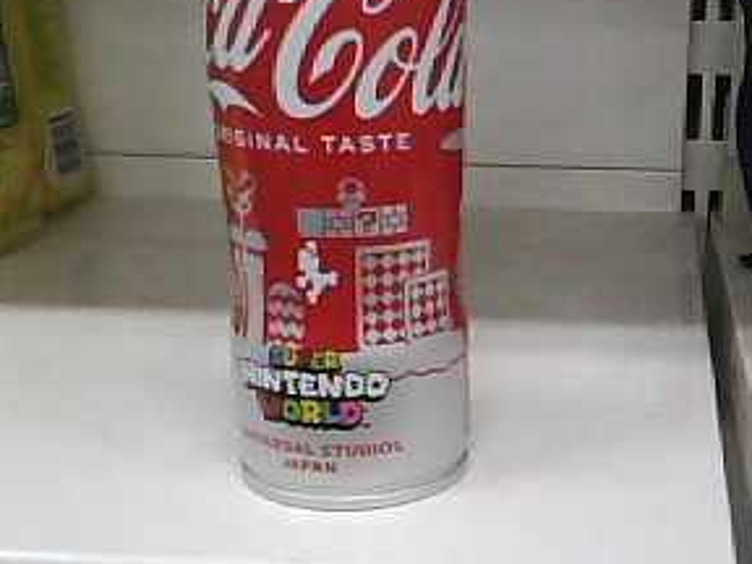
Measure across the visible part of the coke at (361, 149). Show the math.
True size ~ 4.8 cm
Edge pixels: (216, 151), (462, 148)
Size in the image = sqrt((462 - 216)**2 + (151 - 148)**2) = 246 px
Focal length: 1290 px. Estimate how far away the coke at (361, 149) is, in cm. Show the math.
Depth = focal length * true size / size in the image = 1290 * 4.8 / 246 = 25.2 cm
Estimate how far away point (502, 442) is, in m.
0.31
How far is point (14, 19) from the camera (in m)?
0.50
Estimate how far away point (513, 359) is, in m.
0.37
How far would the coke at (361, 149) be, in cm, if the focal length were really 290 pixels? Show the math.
Depth = focal length * true size / size in the image = 290 * 4.8 / 246 = 5.7 cm
